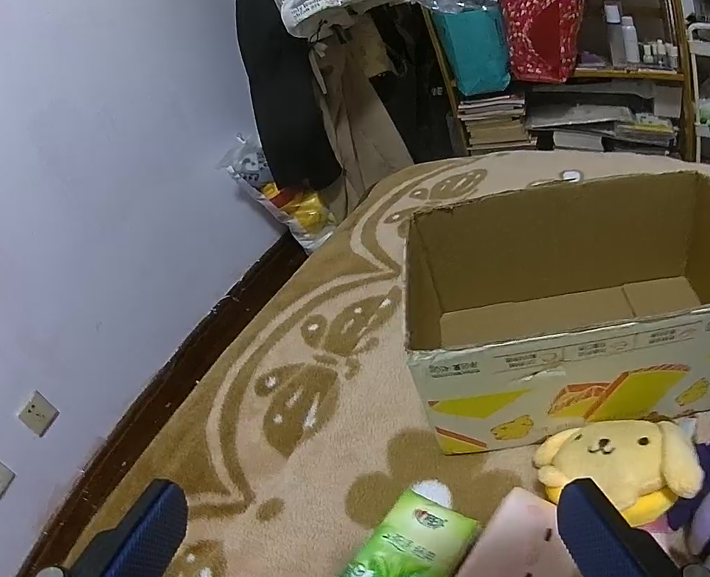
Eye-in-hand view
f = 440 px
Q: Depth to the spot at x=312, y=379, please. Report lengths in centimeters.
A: 40.0 centimeters
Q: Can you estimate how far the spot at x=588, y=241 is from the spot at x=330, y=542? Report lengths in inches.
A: 11.7 inches
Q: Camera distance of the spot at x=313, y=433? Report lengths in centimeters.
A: 34.4 centimeters
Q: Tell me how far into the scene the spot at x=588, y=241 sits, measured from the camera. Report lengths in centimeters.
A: 31.8 centimeters
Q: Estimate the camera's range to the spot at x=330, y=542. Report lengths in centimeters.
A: 25.2 centimeters
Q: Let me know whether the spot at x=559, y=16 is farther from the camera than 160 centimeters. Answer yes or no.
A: no
